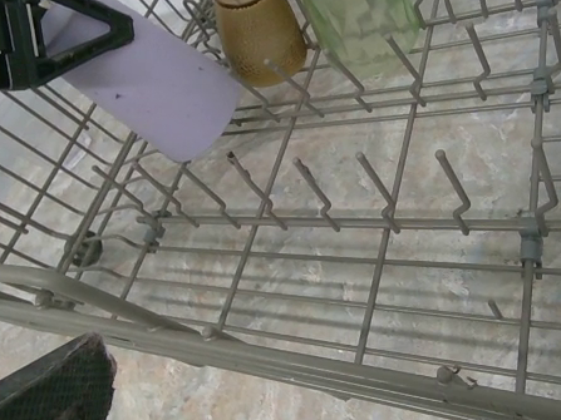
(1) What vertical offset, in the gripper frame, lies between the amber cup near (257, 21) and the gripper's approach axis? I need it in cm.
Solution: up: 1.5
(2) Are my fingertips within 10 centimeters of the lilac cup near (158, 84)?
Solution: No.
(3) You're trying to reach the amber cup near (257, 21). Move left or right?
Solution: left
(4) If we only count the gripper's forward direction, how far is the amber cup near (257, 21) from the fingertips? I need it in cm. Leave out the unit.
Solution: 33.3
